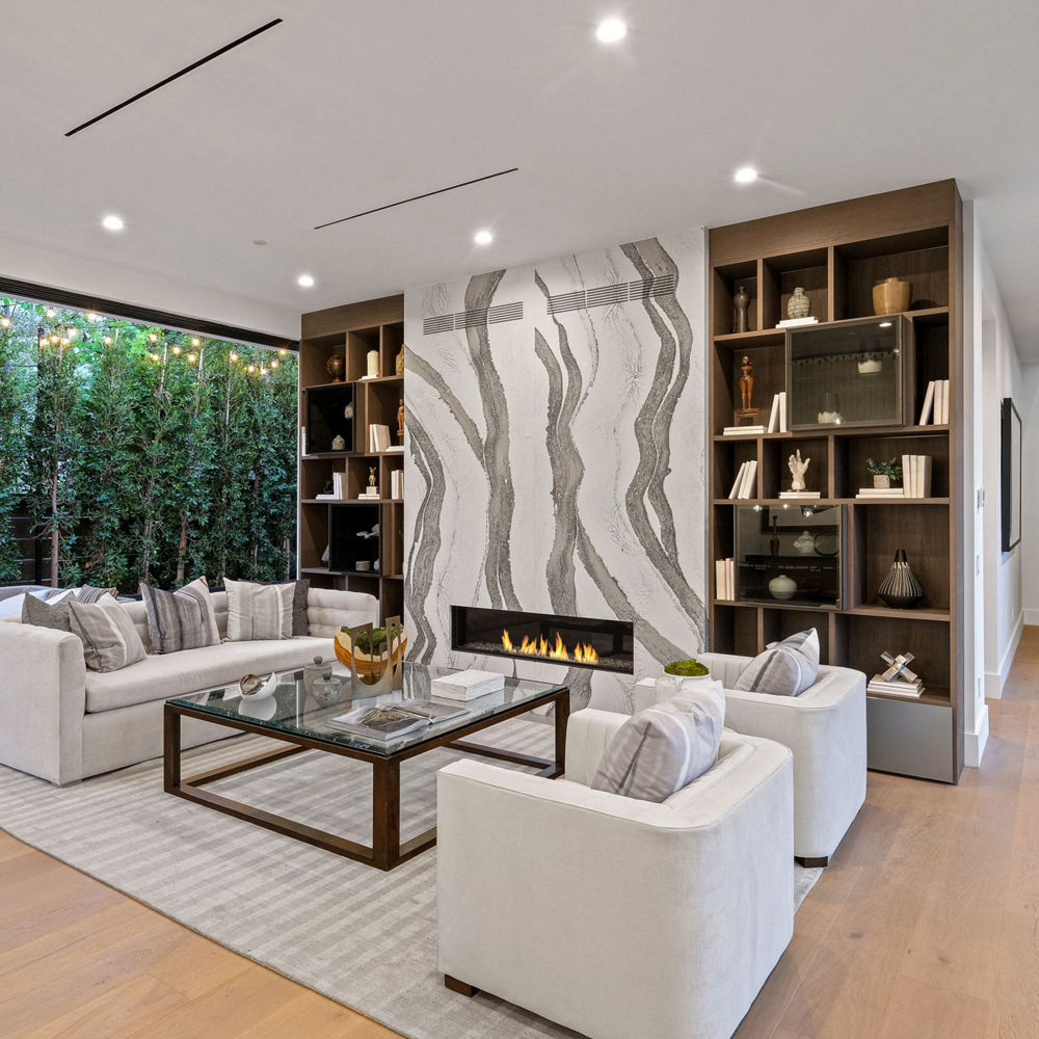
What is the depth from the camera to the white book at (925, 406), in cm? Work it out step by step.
Edges: (933, 381), (923, 426)
Physical span across the view: about 22.3 cm
Span in the image = sqrt((933 - 923)^2 + (426 - 381)^2) = 46 px
Focal length: about 780 px
Depth = focal length * physical span / span in the image = 780 * 22.3 / 46 = 378.1 cm
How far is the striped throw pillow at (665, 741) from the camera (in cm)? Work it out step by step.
Edges: (591, 786), (725, 696)
Physical span across the view: about 38.9 cm
Span in the image = sqrt((725 - 591)^2 + (786 - 696)^2) = 161 px
Depth = focal length * physical span / span in the image = 780 * 38.9 / 161 = 188.5 cm
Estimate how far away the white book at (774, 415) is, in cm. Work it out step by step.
Edges: (775, 394), (773, 432)
Physical span across the view: about 20.2 cm
Span in the image = sqrt((775 - 773)^2 + (432 - 394)^2) = 38 px
Depth = focal length * physical span / span in the image = 780 * 20.2 / 38 = 414.6 cm
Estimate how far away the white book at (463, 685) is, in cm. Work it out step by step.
Edges: (431, 693), (505, 677)
Physical span across the view: about 33.9 cm
Span in the image = sqrt((505 - 431)^2 + (693 - 677)^2) = 76 px
Depth = focal length * physical span / span in the image = 780 * 33.9 / 76 = 347.9 cm
